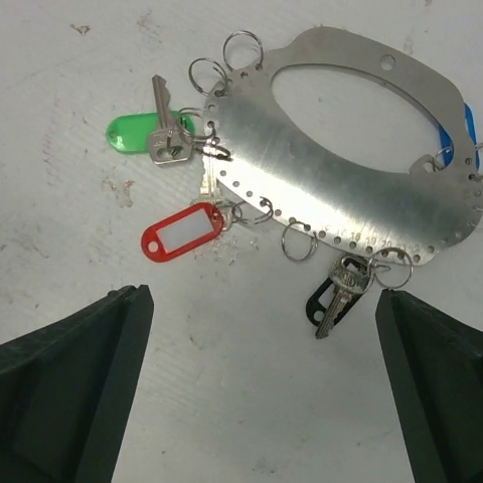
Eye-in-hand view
In camera directions, the thin metal key near (169, 148) must be moved to the small silver key near (350, 281) by 0.104 m to the right, 0.076 m down and 0.012 m forward.
direction to move the green tag to reach the small silver key near (350, 281), left or right: right
Toward the small silver key near (350, 281), the green tag must move in the image in this vertical direction: down.
